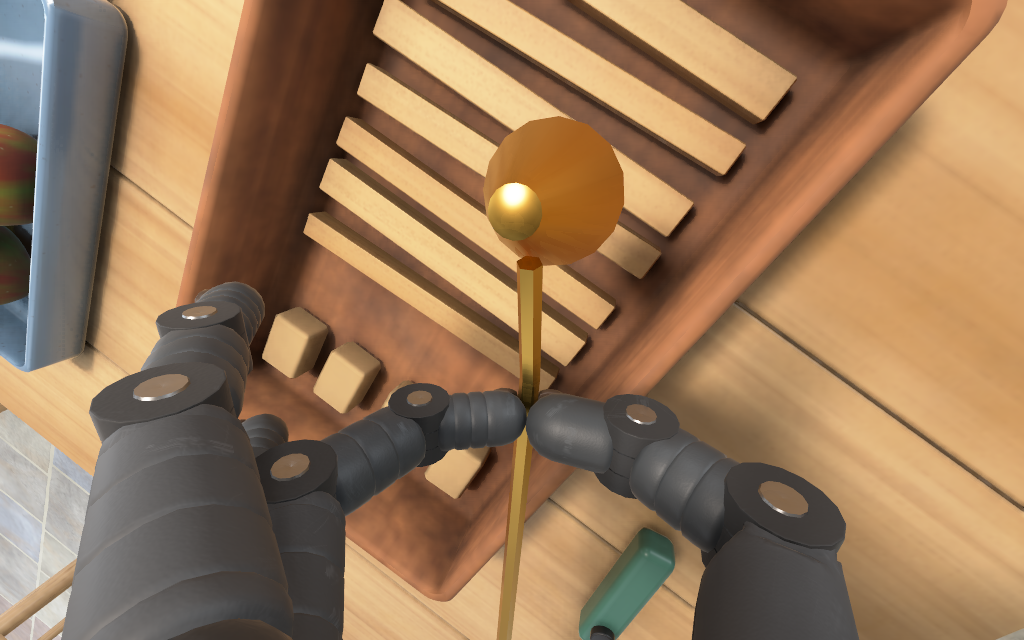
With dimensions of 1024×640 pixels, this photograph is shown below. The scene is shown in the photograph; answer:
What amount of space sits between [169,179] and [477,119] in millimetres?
233

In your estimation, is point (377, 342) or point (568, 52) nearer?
point (568, 52)

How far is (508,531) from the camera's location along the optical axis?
140 mm

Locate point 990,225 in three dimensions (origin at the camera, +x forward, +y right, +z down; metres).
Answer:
(0.173, 0.202, -0.040)

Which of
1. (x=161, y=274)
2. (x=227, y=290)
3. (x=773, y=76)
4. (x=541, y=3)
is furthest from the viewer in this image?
(x=161, y=274)

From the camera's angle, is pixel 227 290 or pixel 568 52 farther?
pixel 568 52

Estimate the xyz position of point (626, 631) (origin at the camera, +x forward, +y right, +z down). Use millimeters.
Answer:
(301, 84, 228)

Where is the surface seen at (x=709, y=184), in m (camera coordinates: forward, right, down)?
(0.189, 0.091, -0.062)

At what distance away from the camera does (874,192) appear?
0.180m

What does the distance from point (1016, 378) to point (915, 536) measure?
9.8 centimetres

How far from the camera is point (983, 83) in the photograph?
160 millimetres

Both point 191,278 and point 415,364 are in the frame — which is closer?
point 191,278

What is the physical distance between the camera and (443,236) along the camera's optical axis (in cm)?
22.2

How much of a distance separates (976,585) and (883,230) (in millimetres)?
205

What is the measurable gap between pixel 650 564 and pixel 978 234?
8.99 inches

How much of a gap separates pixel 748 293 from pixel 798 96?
0.087 meters

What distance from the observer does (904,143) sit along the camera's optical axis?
0.172 m

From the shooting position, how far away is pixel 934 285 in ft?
0.607

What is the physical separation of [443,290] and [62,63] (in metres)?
0.255

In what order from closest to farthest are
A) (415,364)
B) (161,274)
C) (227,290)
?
(227,290)
(415,364)
(161,274)

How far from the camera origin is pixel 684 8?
160 millimetres

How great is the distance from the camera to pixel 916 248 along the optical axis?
18.2cm

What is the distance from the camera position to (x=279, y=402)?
0.284 metres
